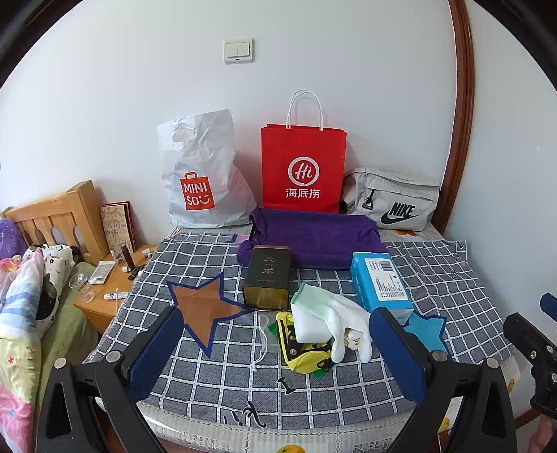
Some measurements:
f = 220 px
The spot at pixel (189, 419) is at a depth of 20.3 centimetres.
The spot at pixel (416, 172) is more remote from the camera than the spot at pixel (241, 240) by 12.8 centimetres.
The range from the camera to the spot at pixel (195, 67) is 53.6 centimetres.
Out of the spot at pixel (157, 413) and the spot at pixel (197, 81), the one further from the camera is the spot at pixel (197, 81).
The depth at the spot at pixel (201, 199) is 54.9 centimetres.
Going straight from the spot at pixel (195, 67) to the spot at pixel (157, 413) covers 85.3 centimetres.
